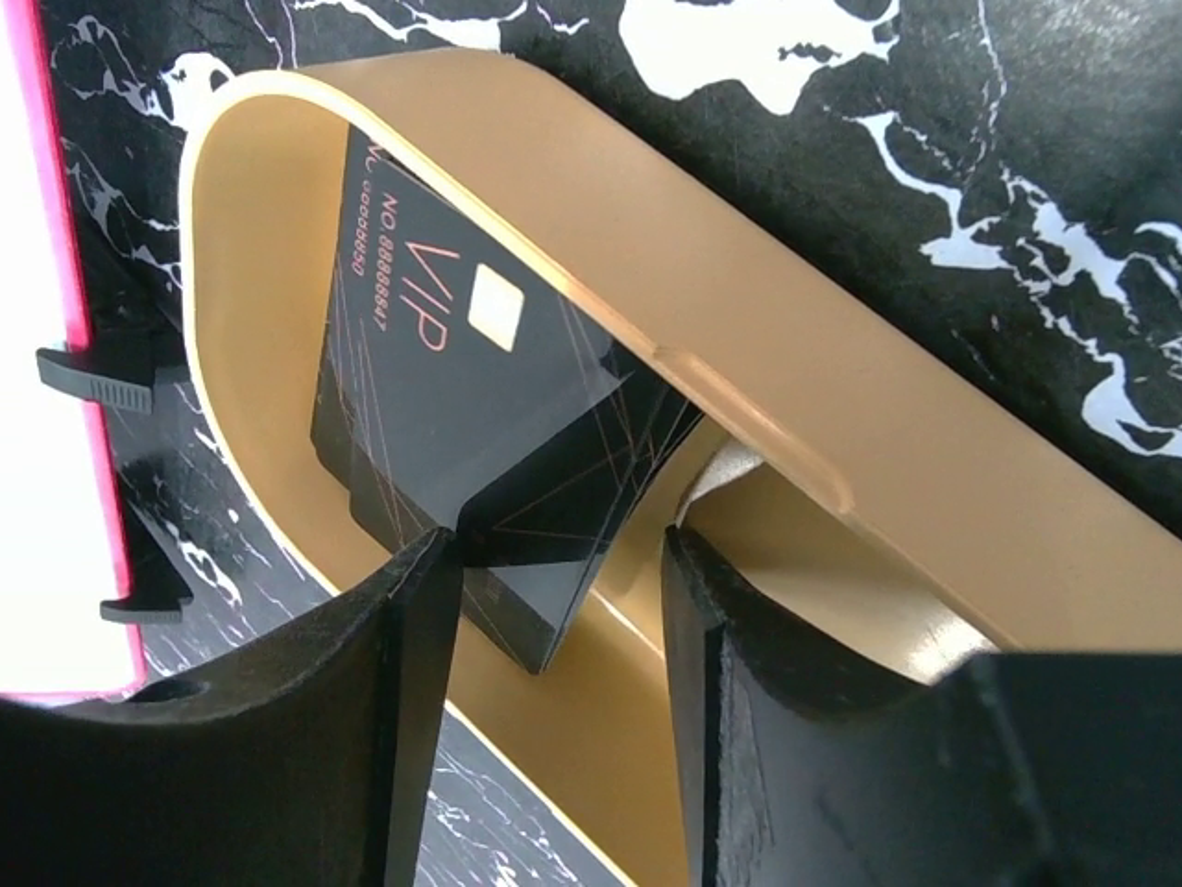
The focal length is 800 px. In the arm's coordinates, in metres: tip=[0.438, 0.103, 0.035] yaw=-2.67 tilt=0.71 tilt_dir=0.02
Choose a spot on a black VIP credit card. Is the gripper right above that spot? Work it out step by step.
Black VIP credit card: at (497, 425)
Where the gripper would land: (557, 546)
Error right in the picture ≈ -0.002 m
Error up in the picture ≈ 0.030 m
Picture right, in the arm's axes = (cos(yaw), sin(yaw)) = (cos(-2.67), sin(-2.67)) = (-0.891, -0.454)
Picture up, in the arm's axes = (-sin(yaw), cos(yaw)) = (0.454, -0.891)
Move = error right × picture right + error up × picture up = -0.002 × (-0.891, -0.454) + 0.030 × (0.454, -0.891) = (0.015, -0.026) m
New position = tip + move = (0.438, 0.103) + (0.015, -0.026) = (0.453, 0.077) m
Distance to move = √(0.015² + (-0.026)²) = 0.030 m
Lined up (within 0.02 m)? 0.030 ≥ 0.02, so no
